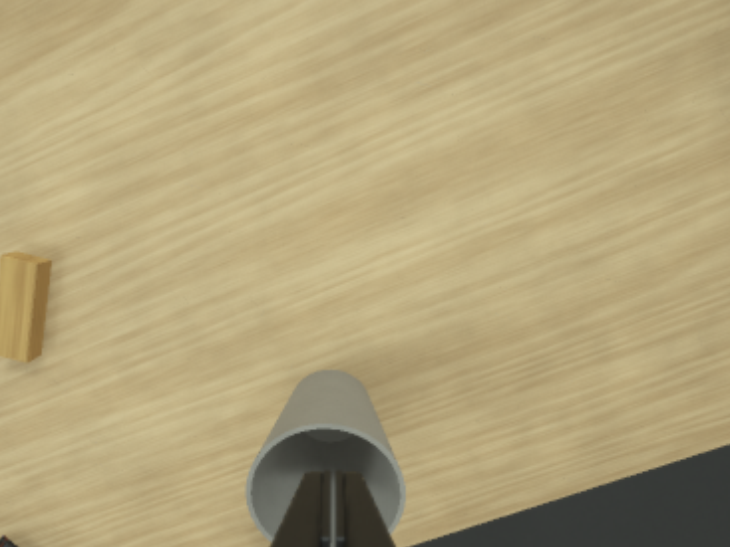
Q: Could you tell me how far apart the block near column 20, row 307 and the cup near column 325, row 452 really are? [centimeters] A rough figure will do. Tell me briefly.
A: The distance is about 24 centimetres.
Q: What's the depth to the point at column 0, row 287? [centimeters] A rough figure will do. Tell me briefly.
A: 29 centimetres or so.
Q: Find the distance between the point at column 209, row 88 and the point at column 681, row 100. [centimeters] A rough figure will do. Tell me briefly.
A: It comes to 31 centimetres.
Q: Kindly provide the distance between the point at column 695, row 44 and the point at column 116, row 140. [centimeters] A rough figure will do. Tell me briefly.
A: approx 38 centimetres
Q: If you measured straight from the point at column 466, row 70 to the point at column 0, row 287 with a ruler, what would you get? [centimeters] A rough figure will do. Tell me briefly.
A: Estimated: 35 centimetres.
